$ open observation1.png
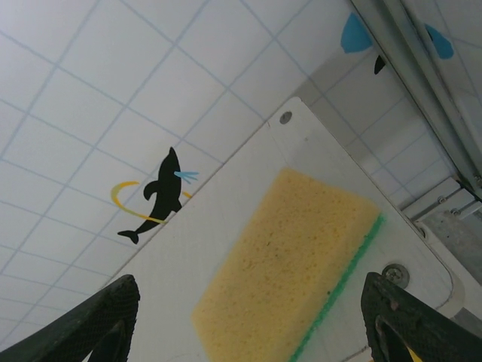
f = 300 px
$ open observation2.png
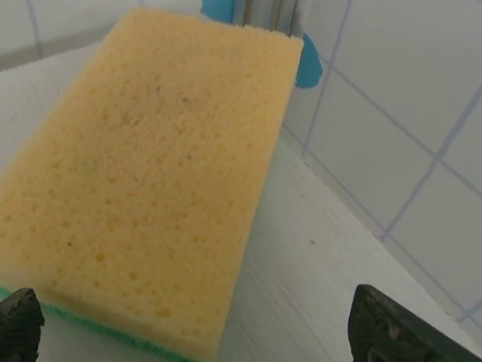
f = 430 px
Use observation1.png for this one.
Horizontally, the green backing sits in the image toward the right.
